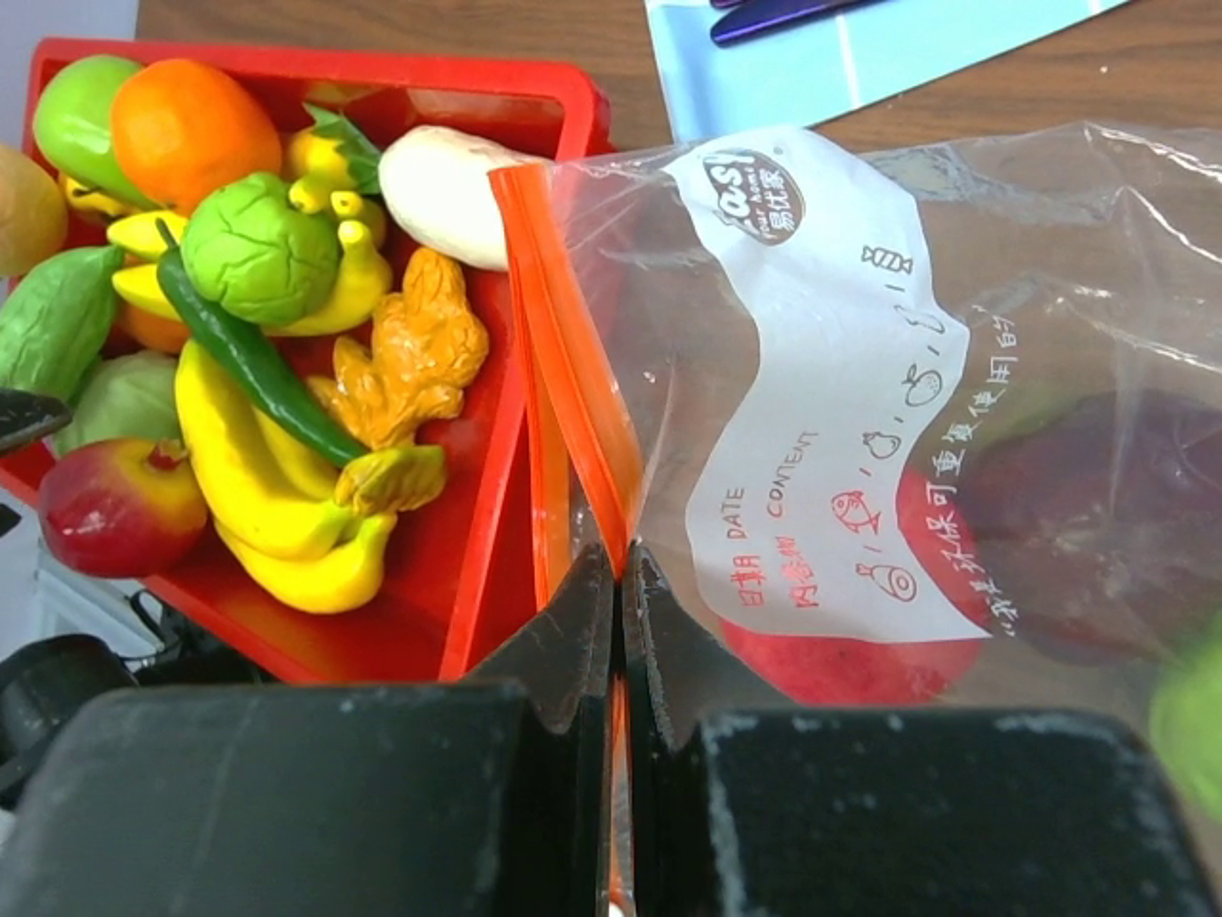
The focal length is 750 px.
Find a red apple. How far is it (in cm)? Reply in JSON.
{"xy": [121, 501], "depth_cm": 37.4}
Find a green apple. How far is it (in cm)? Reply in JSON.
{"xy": [73, 104], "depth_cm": 38.7}
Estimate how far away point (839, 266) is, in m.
0.201
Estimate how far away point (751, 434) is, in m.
0.186
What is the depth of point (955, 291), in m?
0.251
